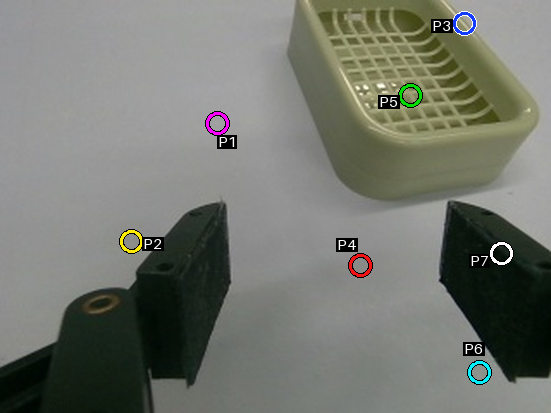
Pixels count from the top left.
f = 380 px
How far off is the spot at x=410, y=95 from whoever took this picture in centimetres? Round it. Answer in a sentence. The depth of the spot at x=410, y=95 is 17 cm.
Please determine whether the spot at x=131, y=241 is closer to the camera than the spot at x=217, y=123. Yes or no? Yes.
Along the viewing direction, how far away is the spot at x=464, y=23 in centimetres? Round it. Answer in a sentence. Measured from the camera, the spot at x=464, y=23 is 19 cm away.
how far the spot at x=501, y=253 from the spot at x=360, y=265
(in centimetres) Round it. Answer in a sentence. The Euclidean distance from the spot at x=501, y=253 to the spot at x=360, y=265 measures 7 cm.
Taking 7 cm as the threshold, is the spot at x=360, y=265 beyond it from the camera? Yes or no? Yes.
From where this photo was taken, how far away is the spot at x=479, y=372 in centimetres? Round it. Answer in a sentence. The spot at x=479, y=372 sits 12 cm from the camera.
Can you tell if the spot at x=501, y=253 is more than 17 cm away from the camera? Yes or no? No.
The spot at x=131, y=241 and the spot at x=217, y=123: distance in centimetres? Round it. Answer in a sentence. Between the spot at x=131, y=241 and the spot at x=217, y=123, the distance is 7 cm.
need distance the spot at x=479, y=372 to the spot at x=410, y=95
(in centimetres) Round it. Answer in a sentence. The vector from the spot at x=479, y=372 to the spot at x=410, y=95 has a length of 12 cm.
